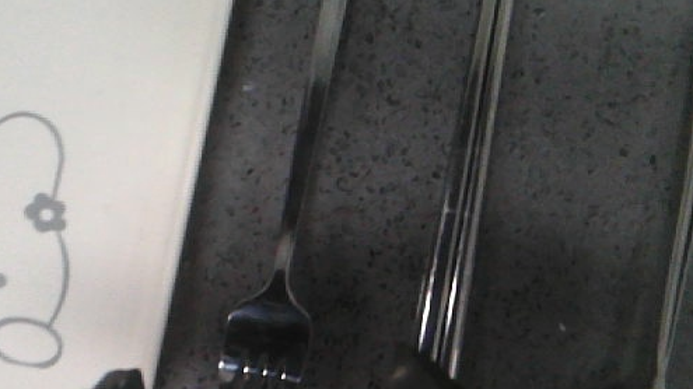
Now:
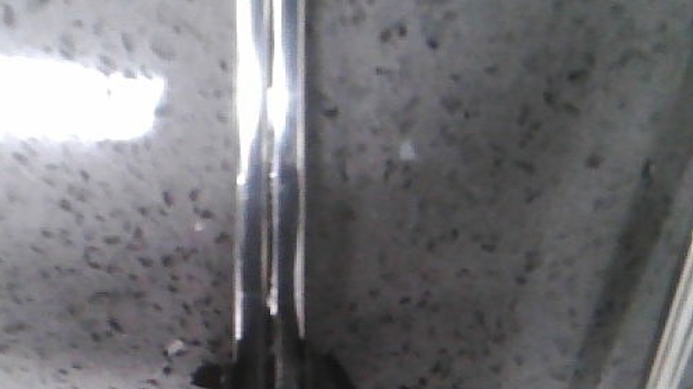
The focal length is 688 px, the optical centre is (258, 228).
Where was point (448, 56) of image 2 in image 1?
[545, 86]
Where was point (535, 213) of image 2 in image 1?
[593, 180]
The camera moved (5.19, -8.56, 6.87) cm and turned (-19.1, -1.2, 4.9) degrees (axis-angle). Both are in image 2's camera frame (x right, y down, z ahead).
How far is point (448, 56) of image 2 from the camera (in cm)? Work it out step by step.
In image 1: (545, 86)
Lens distortion: small
Without the rotation = (545, 86) rotated by (19.1, 1.2, -4.9) degrees = (580, -215)
Disparity in y = -215 − 56 = -271 px
Pixels from centre = -215 − 228 = -443 px
Depth = (focal length × move down − pixels from centre × move ahead) / disparity = (688 × (-8.56) − (-443) × 6.87) / (-271) = (-5889.28 − (-3043.41)) / (-271) = -2845.87 / (-271) = 10.5 cm
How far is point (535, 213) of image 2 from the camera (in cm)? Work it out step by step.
In image 1: (593, 180)
Lens distortion: small
Without the rotation = (593, 180) rotated by (19.1, 1.2, -4.9) degrees = (627, -101)
Disparity in y = -101 − 213 = -314 px
Pixels from centre = -101 − 228 = -329 px
Depth = (focal length × move down − pixels from centre × move ahead) / disparity = (688 × (-8.56) − (-329) × 6.87) / (-314) = (-5889.28 − (-2260.23)) / (-314) = -3629.05 / (-314) = 11.6 cm
